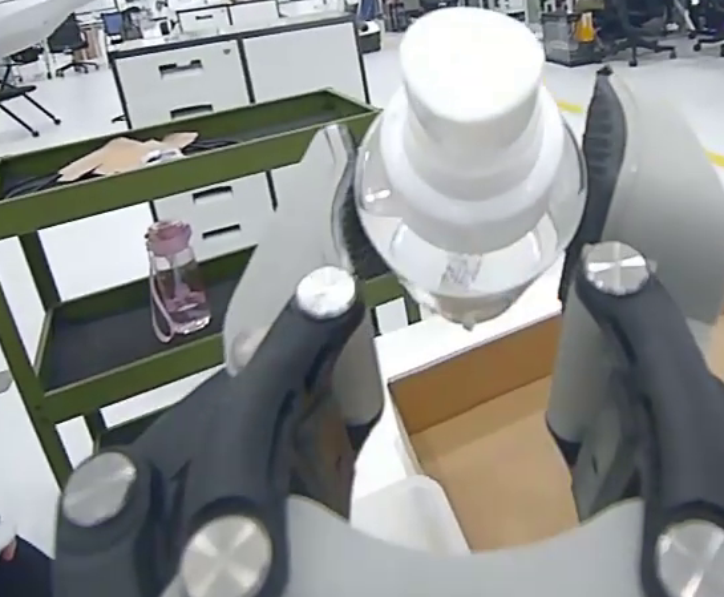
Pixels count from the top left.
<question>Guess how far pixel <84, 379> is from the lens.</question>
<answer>121.7 cm.</answer>
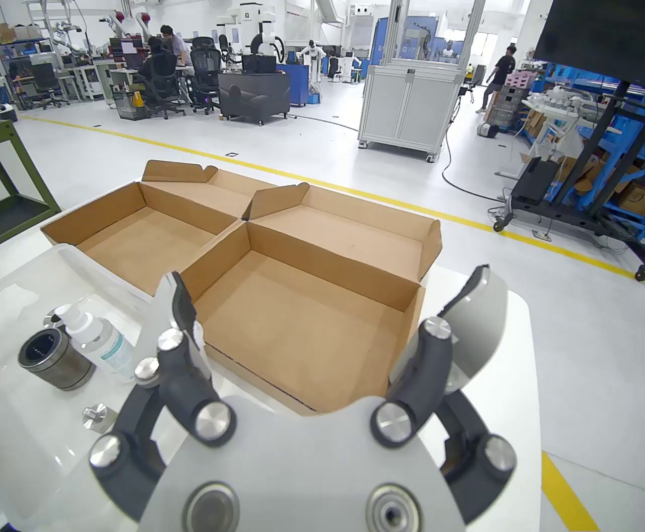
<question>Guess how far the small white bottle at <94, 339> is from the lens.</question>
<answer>24.0 cm.</answer>
